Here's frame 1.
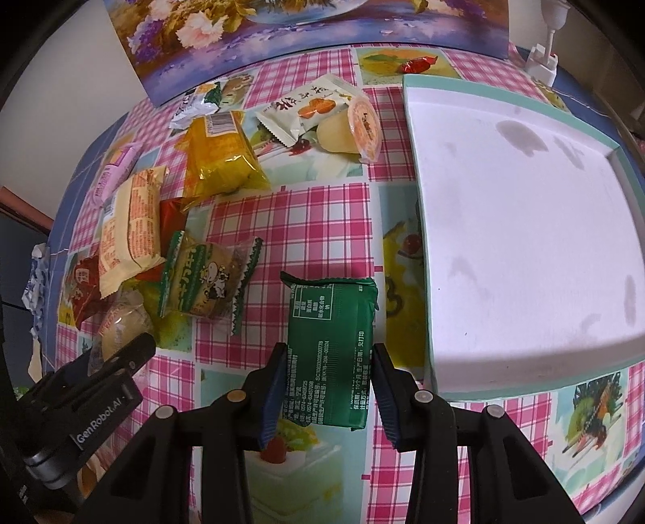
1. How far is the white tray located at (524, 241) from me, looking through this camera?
Approximately 0.124 m
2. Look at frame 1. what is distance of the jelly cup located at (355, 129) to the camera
Approximately 0.131 m
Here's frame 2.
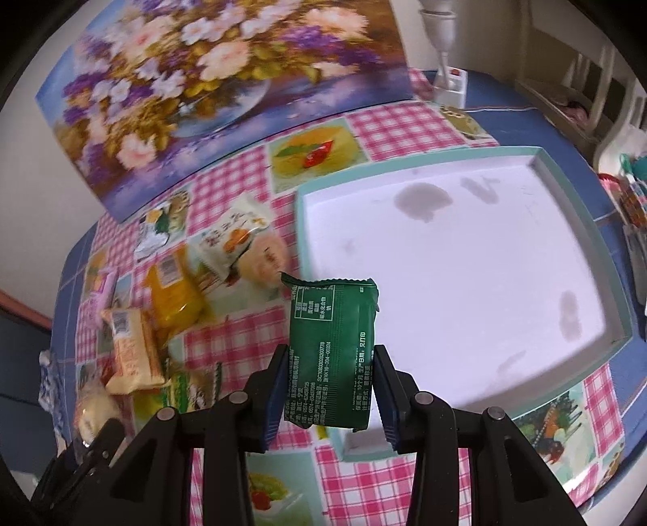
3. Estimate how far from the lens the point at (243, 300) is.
Approximately 0.228 m
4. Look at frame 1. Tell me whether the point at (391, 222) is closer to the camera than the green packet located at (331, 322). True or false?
False
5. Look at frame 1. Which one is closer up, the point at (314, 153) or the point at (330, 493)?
The point at (330, 493)
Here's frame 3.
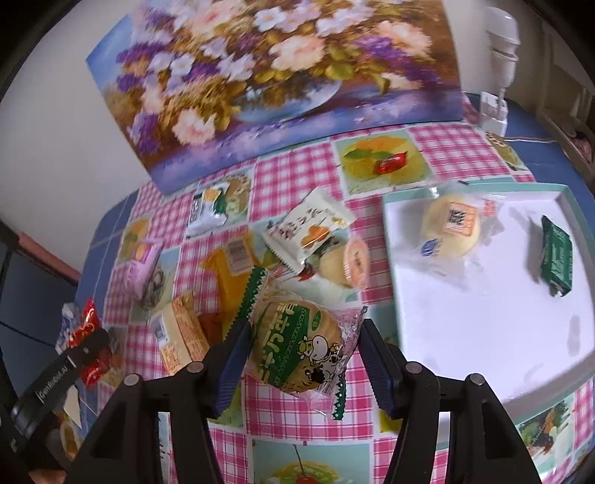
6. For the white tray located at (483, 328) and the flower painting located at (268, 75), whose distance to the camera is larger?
The flower painting
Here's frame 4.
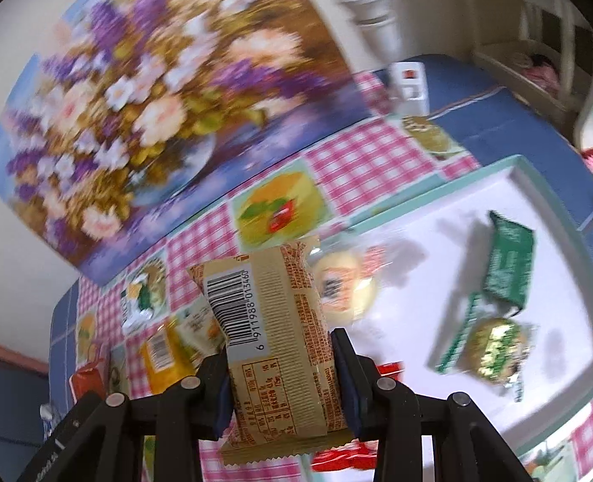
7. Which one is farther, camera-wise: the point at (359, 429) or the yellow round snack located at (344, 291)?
The yellow round snack located at (344, 291)
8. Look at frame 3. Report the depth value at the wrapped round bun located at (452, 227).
Approximately 0.151 m
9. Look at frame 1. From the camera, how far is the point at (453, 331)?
Approximately 0.124 m
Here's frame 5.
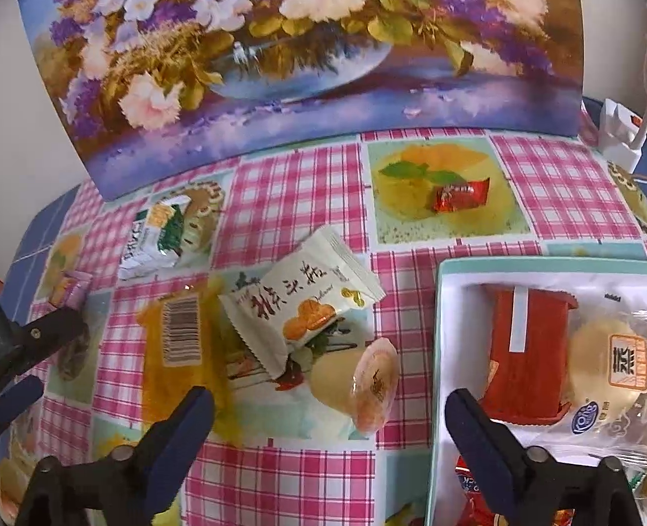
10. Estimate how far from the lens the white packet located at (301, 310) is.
Approximately 0.174 m
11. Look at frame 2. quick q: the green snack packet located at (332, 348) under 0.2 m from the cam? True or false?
True
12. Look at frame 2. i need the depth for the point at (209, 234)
Approximately 0.246 m
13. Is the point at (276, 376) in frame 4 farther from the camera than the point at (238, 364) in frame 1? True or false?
False
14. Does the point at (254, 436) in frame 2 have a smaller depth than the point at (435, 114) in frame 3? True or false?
True
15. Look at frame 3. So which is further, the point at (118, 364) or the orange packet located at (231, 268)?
The point at (118, 364)
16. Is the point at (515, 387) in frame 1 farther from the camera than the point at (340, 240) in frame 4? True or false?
False
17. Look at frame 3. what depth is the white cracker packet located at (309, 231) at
Approximately 0.232 m
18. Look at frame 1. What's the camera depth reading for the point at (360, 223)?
Approximately 0.152 m
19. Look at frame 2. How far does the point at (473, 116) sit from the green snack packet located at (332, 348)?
Approximately 0.367 m
